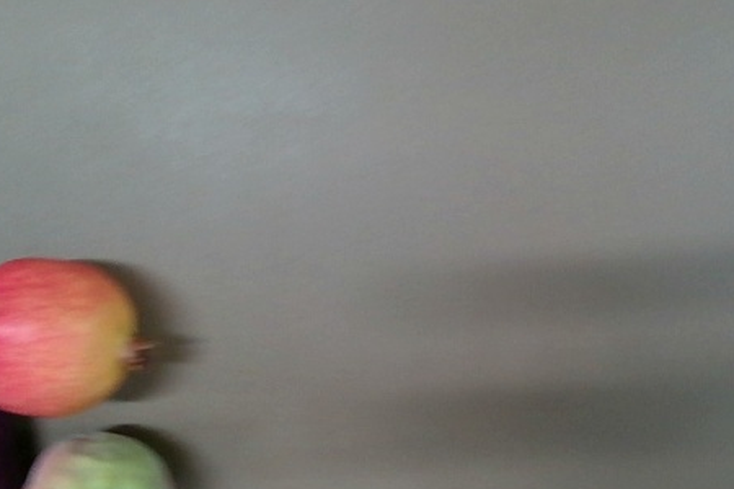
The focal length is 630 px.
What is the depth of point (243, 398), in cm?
34.6
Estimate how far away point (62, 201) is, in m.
0.335
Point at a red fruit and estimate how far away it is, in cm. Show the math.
Position in the image: (43, 343)
Endpoints: (40, 416), (51, 260)
Span in the image = √((51 − 40)² + (416 − 260)²) = 156 px
True span ≈ 7.3 cm
Distance from the camera = focal length × true span ÷ span in the image = 630 × 7.3 ÷ 156 = 29.5 cm
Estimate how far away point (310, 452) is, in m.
0.349
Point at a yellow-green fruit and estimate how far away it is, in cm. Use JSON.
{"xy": [82, 481], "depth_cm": 29.7}
